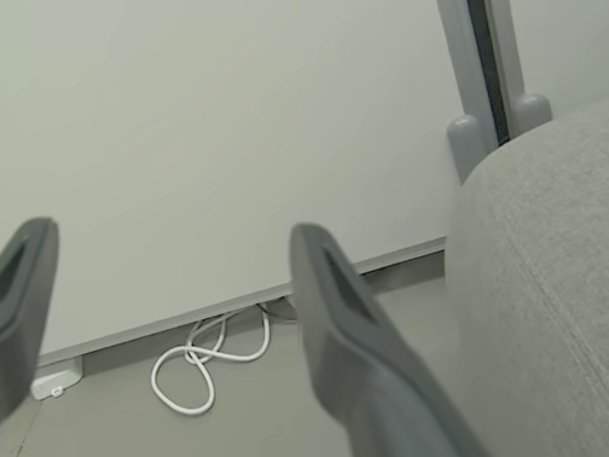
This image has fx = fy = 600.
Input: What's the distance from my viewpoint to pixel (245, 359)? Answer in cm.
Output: Somewhere near 88.8 cm.
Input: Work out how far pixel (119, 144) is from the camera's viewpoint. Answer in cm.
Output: 74.6 cm, roughly.
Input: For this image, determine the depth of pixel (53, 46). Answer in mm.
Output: 672 mm from the camera.
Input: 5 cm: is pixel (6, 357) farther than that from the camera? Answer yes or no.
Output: Yes.
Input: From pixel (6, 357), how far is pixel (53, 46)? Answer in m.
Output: Somewhere around 0.693 m.
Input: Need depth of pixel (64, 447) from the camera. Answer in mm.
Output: Roughly 839 mm.
